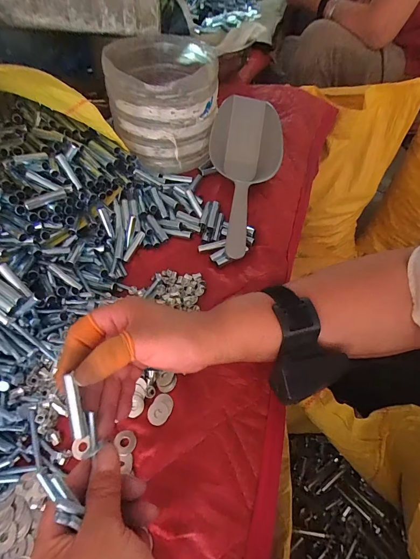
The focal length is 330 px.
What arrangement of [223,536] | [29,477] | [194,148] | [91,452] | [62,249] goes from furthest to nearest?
[194,148] > [62,249] > [29,477] > [223,536] > [91,452]

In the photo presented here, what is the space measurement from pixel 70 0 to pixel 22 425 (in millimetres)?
589

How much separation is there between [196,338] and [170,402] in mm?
106

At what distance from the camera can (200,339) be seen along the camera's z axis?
26.1 cm

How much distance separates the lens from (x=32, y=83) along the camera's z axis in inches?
15.59

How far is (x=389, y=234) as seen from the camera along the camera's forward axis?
889 millimetres

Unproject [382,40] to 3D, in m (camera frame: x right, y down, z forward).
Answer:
(0.461, -0.641, 0.875)

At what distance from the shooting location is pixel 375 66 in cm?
85.9

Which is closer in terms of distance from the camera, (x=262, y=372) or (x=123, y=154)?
(x=262, y=372)

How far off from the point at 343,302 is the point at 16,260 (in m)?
0.364

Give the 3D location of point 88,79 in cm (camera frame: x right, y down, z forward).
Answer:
(-26.1, -42.9, 70.0)

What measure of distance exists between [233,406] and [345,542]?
0.256m

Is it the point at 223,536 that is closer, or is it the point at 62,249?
the point at 223,536

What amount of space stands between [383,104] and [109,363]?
2.438ft

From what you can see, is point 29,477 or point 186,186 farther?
point 186,186

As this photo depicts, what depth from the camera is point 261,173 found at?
511 mm

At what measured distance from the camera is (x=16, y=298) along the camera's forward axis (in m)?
0.343

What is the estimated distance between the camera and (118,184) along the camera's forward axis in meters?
0.464

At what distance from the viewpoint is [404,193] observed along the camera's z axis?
815mm

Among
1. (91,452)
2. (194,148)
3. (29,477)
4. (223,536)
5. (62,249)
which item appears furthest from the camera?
(194,148)

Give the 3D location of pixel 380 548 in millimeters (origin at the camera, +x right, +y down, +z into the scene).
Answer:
(200, 316, 384)

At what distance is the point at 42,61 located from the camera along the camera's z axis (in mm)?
674

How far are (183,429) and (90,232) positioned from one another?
0.279 meters
